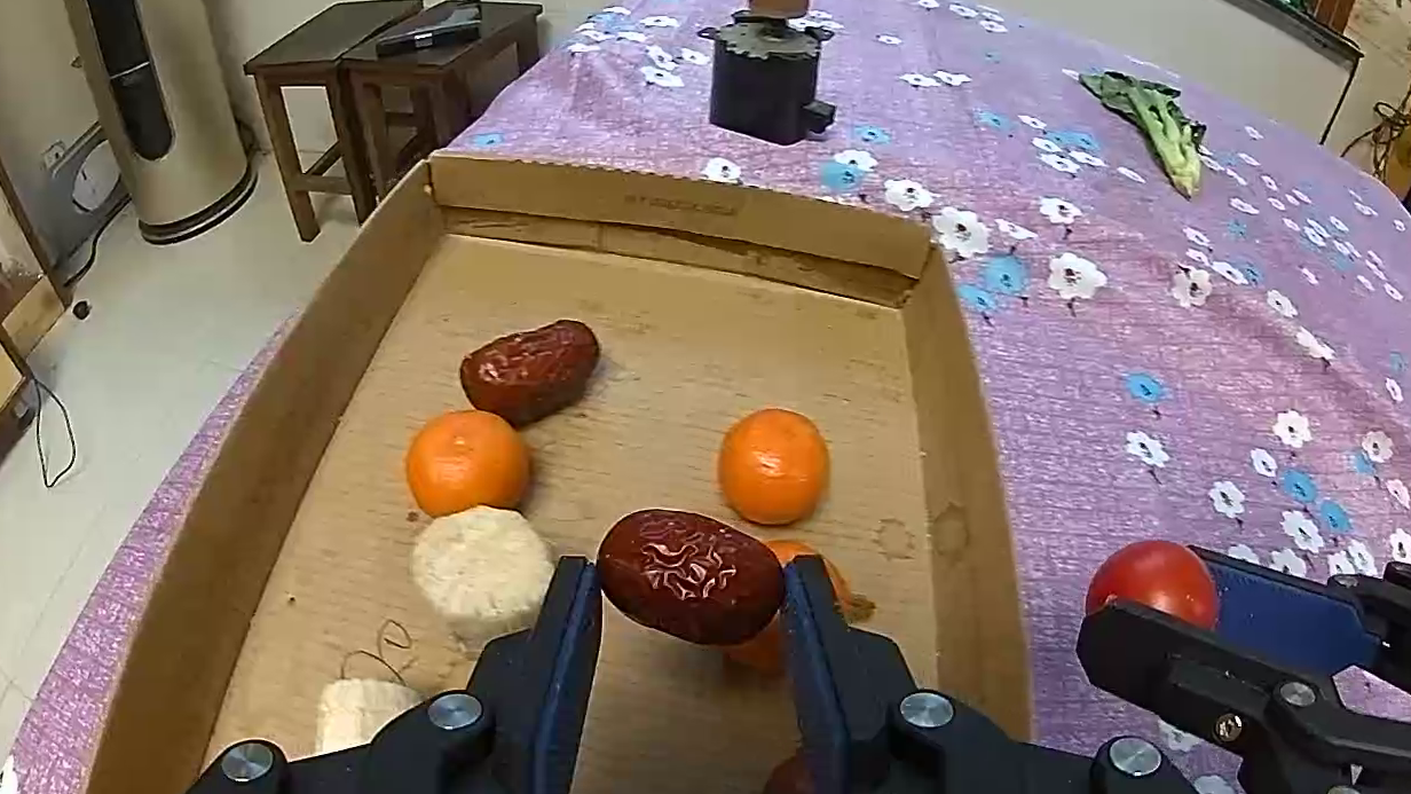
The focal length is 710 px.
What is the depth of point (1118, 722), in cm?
16.7
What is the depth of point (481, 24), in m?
1.212
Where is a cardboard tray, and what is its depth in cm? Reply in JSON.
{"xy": [725, 301], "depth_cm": 26.6}
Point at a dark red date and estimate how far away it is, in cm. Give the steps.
Position in the image: (687, 575)
Endpoints: (668, 632), (711, 519)
Size in the image = √((711 − 668)² + (632 − 519)²) = 121 px
Physical size ≈ 2.1 cm
Depth = focal length × physical size ÷ size in the image = 710 × 2.1 ÷ 121 = 12.3 cm
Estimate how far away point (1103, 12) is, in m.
1.029
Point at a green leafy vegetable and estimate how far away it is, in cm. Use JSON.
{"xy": [1145, 100], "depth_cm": 45.1}
